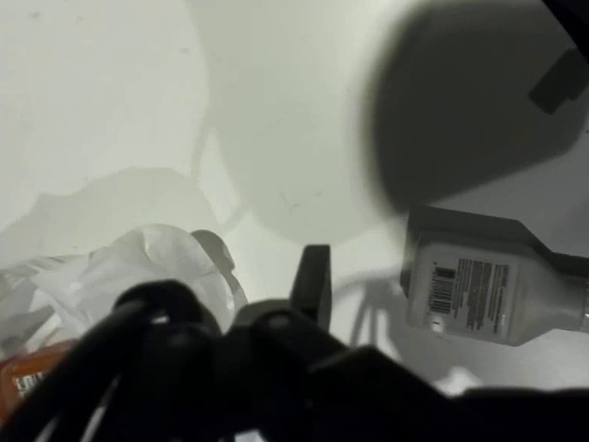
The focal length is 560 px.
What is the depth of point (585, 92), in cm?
32.6
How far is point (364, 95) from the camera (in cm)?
35.2
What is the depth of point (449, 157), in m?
0.346
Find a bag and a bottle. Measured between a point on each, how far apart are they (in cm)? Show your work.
Bag: at (67, 285), depth ≈ 30.9 cm
Bottle: at (491, 293), depth ≈ 30.3 cm
Offset in the image plane ≈ 23.3 cm
Depth offset = 30.9 - 30.3 = 0.6 cm
Straight-line distance = √(offset in the image plane² + depth offset²) = √(23.3² + 0.6²) = 23.3 cm
